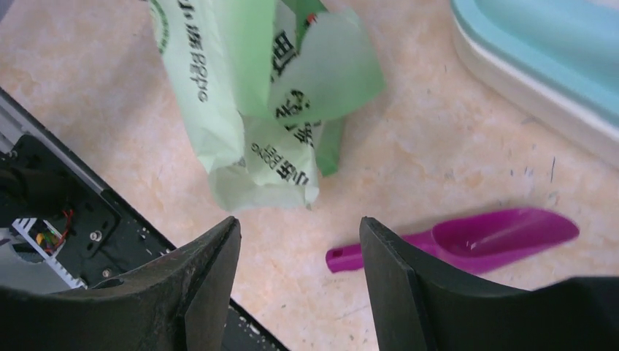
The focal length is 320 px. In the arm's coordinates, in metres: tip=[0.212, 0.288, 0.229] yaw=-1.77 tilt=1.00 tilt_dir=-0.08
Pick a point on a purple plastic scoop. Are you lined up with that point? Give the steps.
Purple plastic scoop: at (486, 240)
Spot straight below the gripper: (339, 218)
Error right in the picture ≈ 0.149 m
Error up in the picture ≈ -0.023 m
Picture right, in the arm's axes = (cos(yaw), sin(yaw)) = (cos(-1.77), sin(-1.77)) = (-0.198, -0.980)
Picture up, in the arm's axes = (-sin(yaw), cos(yaw)) = (0.980, -0.198)
Move = error right · picture right + error up · picture up = 0.149 · (-0.198, -0.980) + (-0.023) · (0.980, -0.198) = (-0.052, -0.141) m
New position = tip + move = (0.212, 0.288) + (-0.052, -0.141) = (0.160, 0.147) m
Length of the move = √((-0.052)² + (-0.141)²) = 0.150 m
Lined up (within 0.02 m)? 0.150 ≥ 0.02, so no
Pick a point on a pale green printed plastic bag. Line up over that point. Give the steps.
Pale green printed plastic bag: at (267, 129)
Spot straight below the gripper: (339, 218)
Error right in the picture ≈ -0.038 m
Error up in the picture ≈ 0.064 m
Picture right, in the arm's axes = (cos(yaw), sin(yaw)) = (cos(-1.77), sin(-1.77)) = (-0.198, -0.980)
Picture up, in the arm's axes = (-sin(yaw), cos(yaw)) = (0.980, -0.198)
Move = error right · picture right + error up · picture up = -0.038 · (-0.198, -0.980) + 0.064 · (0.980, -0.198) = (0.070, 0.025) m
New position = tip + move = (0.212, 0.288) + (0.070, 0.025) = (0.282, 0.313) m
Length of the move = √(0.070² + 0.025²) = 0.074 m
Lined up already (within 0.02 m)? 0.074 ≥ 0.02, so no
